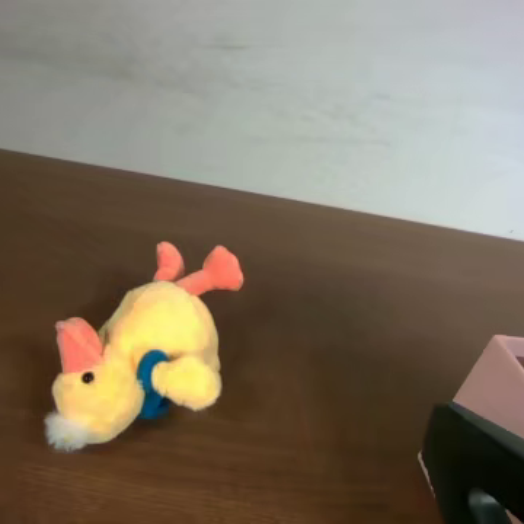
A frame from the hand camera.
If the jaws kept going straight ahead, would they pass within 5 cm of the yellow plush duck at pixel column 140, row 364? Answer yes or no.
No.

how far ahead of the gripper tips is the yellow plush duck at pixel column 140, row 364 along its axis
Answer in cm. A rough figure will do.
Approx. 15 cm.

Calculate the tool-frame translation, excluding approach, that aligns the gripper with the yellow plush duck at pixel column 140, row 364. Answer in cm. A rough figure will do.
Left: 4 cm / down: 10 cm.

